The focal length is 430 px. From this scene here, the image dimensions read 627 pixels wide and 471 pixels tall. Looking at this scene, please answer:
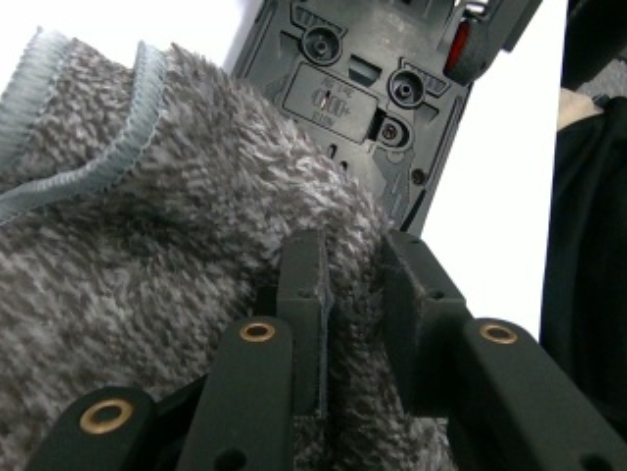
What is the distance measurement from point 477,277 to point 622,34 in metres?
0.39

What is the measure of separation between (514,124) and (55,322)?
0.577 ft

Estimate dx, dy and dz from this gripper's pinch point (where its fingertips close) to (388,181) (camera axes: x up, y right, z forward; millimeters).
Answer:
(26, 16, 31)

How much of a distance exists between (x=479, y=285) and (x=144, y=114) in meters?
0.12

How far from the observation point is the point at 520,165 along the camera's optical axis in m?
0.17

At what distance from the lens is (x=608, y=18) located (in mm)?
387

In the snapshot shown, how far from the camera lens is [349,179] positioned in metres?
0.11

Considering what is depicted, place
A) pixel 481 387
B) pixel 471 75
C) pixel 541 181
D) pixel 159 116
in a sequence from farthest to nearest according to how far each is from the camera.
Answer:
pixel 541 181
pixel 471 75
pixel 159 116
pixel 481 387

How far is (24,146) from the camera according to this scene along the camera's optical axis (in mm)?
86

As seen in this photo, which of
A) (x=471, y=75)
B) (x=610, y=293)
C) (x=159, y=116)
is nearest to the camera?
(x=159, y=116)

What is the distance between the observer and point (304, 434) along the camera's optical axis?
0.09 m

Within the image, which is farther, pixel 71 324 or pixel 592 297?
pixel 592 297

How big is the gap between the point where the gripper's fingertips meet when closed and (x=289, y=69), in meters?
0.07

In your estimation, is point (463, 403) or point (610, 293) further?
point (610, 293)

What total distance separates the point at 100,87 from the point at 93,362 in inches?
2.32

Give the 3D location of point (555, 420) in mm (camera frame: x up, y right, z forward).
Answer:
(-22, 29, 51)

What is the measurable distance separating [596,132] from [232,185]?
31.3 centimetres

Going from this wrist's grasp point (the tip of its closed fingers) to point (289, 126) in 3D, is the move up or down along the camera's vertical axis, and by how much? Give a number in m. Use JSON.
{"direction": "up", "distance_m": 0.035}

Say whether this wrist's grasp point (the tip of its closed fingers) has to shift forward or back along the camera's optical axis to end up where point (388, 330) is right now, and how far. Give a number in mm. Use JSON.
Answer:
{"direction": "back", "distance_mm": 23}

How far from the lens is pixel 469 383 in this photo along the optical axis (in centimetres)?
6.5

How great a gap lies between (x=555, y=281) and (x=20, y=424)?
0.849 feet

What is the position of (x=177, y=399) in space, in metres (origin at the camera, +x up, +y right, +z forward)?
(-0.025, -0.021, 0.065)

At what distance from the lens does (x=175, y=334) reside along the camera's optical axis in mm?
96

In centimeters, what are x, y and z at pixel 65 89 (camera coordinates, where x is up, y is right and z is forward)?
(3.0, -5.1, 8.7)

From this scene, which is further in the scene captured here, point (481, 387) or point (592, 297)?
point (592, 297)

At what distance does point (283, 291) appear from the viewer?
77mm

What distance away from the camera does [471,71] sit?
0.15m
